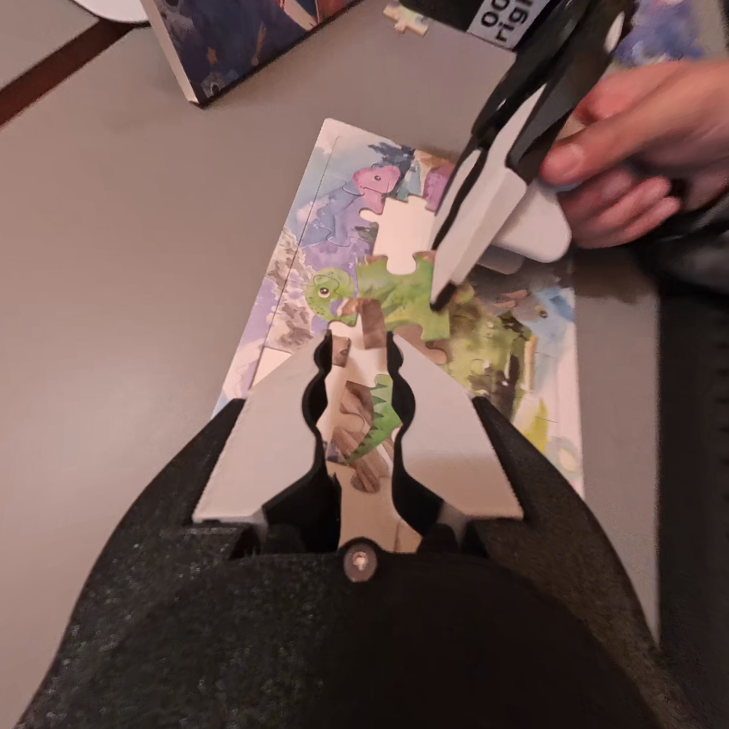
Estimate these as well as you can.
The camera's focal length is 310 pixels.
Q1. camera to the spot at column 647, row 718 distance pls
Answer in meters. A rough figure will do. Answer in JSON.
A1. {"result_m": 0.04}

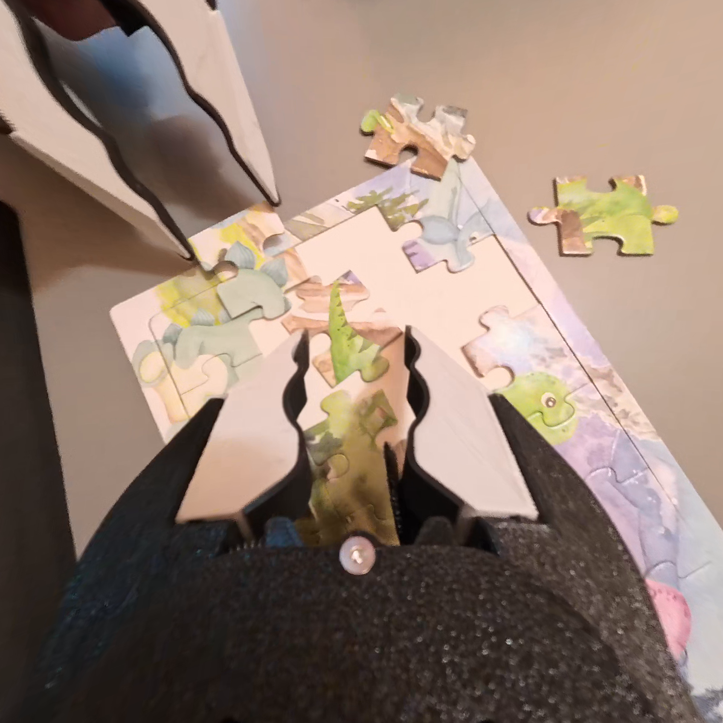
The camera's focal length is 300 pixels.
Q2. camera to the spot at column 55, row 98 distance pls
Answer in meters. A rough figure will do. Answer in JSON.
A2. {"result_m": 0.10}

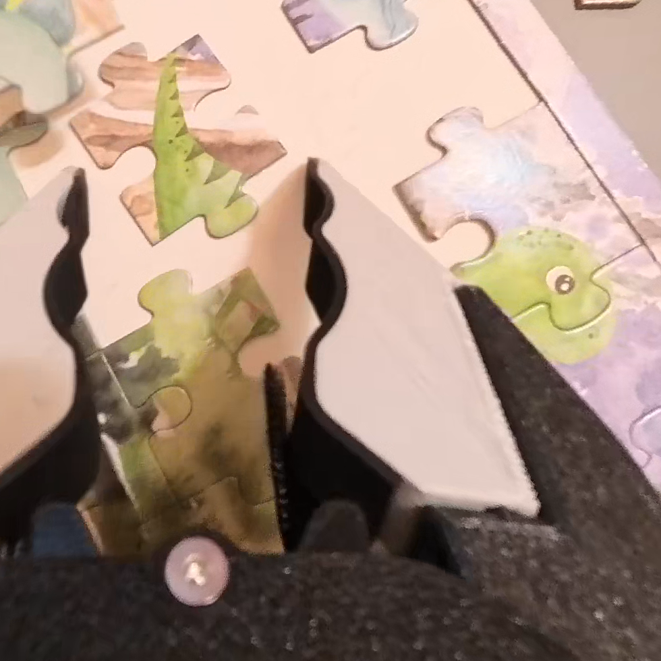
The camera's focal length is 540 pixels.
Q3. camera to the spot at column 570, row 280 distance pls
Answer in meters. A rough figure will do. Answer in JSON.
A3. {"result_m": 0.16}

